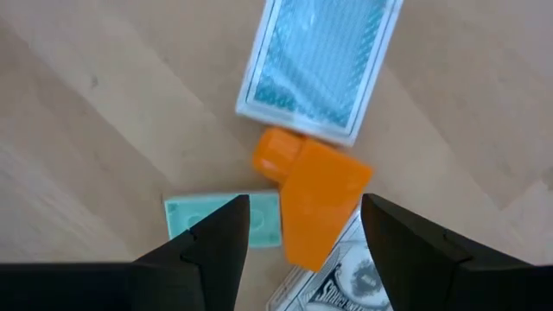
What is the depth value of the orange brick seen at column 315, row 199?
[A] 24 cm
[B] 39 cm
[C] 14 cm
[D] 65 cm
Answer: C
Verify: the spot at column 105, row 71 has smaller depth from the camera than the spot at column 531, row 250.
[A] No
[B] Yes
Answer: B
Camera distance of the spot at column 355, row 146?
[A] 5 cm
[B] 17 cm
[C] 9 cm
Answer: B
